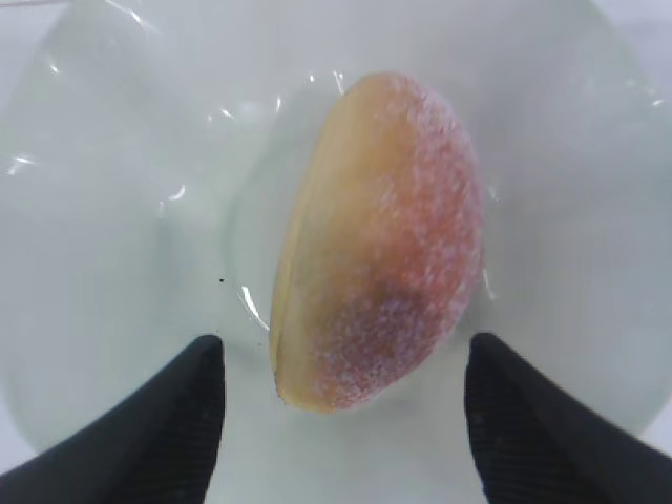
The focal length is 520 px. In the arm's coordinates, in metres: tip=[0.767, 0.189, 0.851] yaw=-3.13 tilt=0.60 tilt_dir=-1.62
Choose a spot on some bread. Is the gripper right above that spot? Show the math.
Bread: pixel (376, 275)
Going straight down, the gripper lands at: (343, 370)
Offset right in the image ≈ 0.006 m
Offset up in the image ≈ 0.022 m
Image right, in the arm's axes = (cos(yaw), sin(yaw)) = (cos(-3.13), sin(-3.13)) = (-1.000, -0.012)
Image up, in the arm's axes = (-sin(yaw), cos(yaw)) = (0.012, -1.000)
Move = offset right × image right + offset up × image up = 0.006 × (-1.000, -0.012) + 0.022 × (0.012, -1.000) = (-0.006, -0.022) m
Goal = tip + move = (0.767, 0.189) + (-0.006, -0.022) = (0.761, 0.167) m
Length of the move = √((-0.006)² + (-0.022)²) = 0.023 m
Lined up (within 0.02 m)? 0.023 ≥ 0.02, so no
